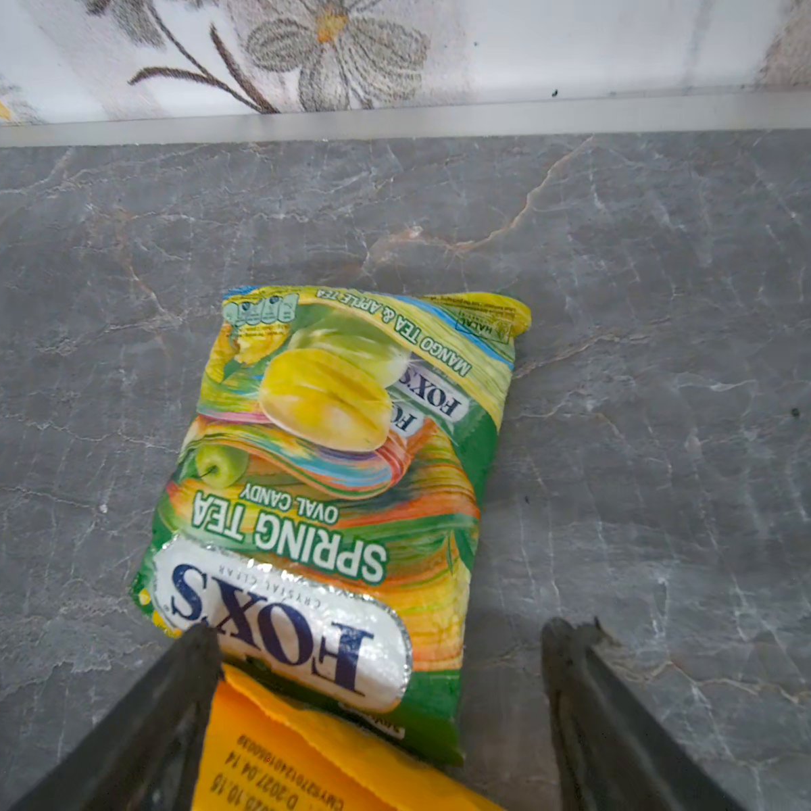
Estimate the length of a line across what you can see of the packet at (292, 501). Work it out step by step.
Actual span ≈ 11.4 cm
Edge pixels: (169, 482), (477, 530)
Span in pixels = √((477 - 169)² + (530 - 482)²) = 312 px
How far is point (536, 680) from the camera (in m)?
0.155
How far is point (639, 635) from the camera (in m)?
0.151
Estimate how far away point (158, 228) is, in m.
0.259
